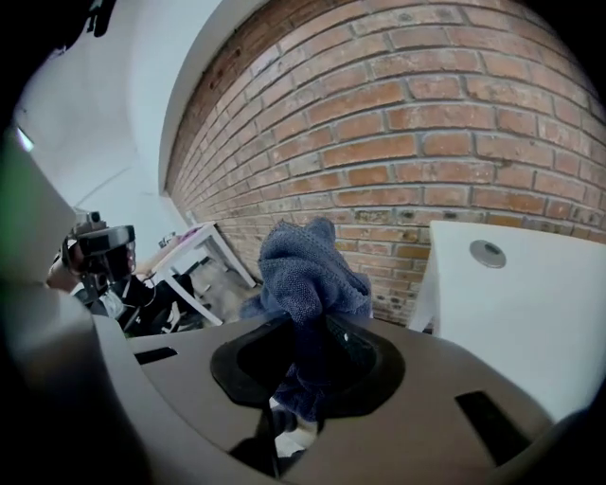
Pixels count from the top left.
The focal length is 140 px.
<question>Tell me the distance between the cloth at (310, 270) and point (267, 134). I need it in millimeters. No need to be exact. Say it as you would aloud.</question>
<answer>Four hundred seventy-one millimetres.</answer>
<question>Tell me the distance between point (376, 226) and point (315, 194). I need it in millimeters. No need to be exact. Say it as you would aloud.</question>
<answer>Two hundred eight millimetres.</answer>
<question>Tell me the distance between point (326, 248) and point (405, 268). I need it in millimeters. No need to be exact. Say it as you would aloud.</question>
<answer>Four hundred forty-nine millimetres.</answer>
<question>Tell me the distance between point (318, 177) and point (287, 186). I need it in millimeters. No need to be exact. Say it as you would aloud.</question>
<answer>One hundred twenty-seven millimetres.</answer>
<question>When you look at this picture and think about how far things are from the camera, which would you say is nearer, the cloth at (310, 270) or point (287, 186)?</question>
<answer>The cloth at (310, 270).</answer>
